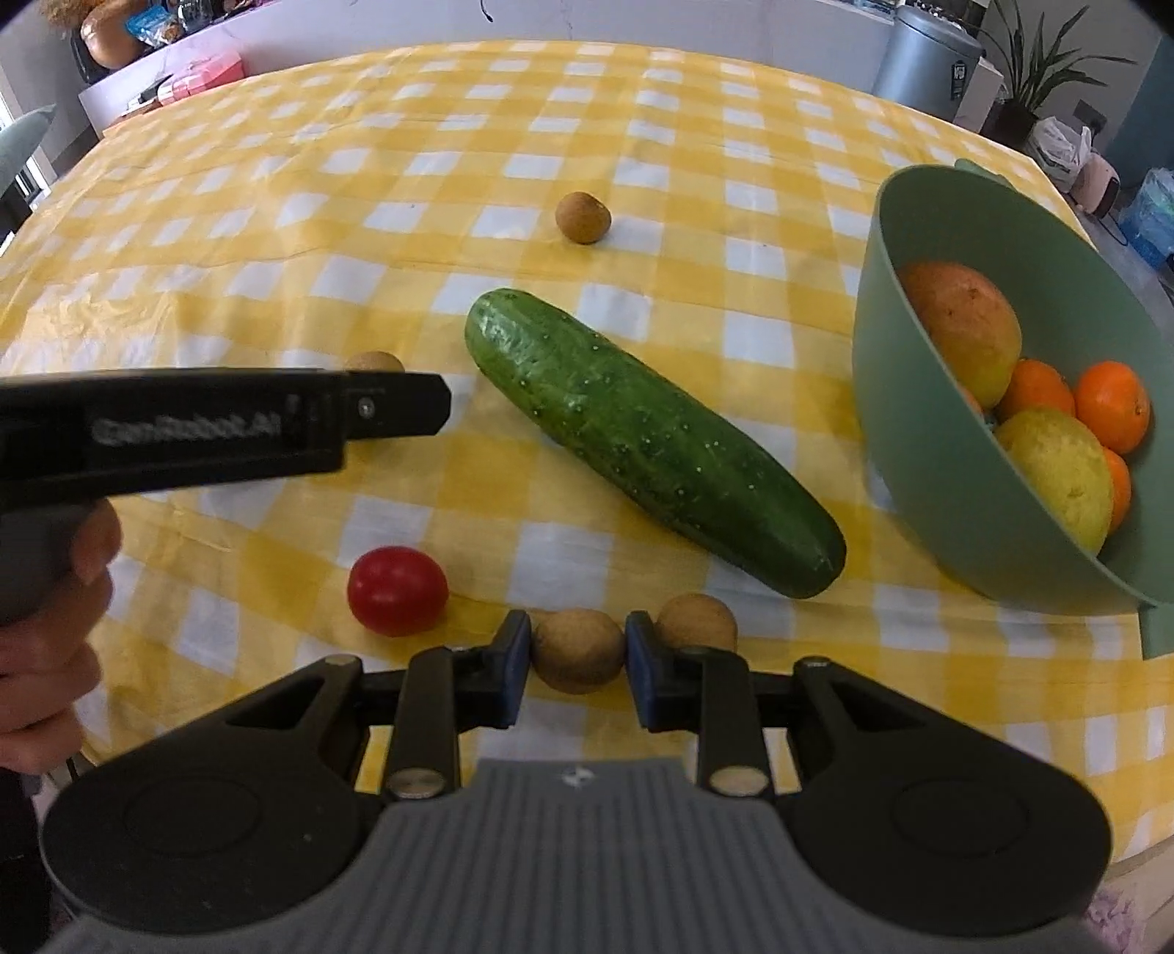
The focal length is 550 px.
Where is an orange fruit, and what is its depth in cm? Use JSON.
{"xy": [1037, 385], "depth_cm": 17.3}
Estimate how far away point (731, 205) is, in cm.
25.9
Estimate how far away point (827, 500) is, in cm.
18.5
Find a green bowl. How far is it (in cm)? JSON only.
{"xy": [955, 488], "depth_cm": 12.4}
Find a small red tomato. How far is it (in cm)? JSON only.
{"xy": [397, 591], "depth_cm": 15.3}
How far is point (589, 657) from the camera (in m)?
0.12
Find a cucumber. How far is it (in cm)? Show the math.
Location: (674, 455)
Edge pixels: (621, 490), (687, 393)
Size in the image = √((687 - 621)² + (490 - 393)²) = 117 px
Physical size ≈ 3.5 cm
Depth = focal length × physical size / size in the image = 550 × 3.5 / 117 = 16.5 cm
